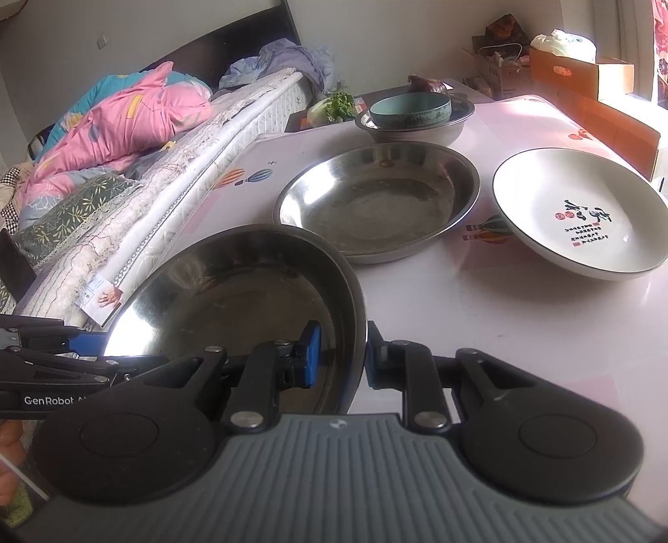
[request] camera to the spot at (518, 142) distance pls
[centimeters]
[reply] 34.9
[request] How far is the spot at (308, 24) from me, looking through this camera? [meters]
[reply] 1.447
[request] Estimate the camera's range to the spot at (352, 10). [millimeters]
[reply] 1367
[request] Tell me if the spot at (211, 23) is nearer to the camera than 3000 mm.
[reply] Yes.
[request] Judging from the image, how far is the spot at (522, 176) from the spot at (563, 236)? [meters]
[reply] 0.075
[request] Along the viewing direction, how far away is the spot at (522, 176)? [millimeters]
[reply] 255
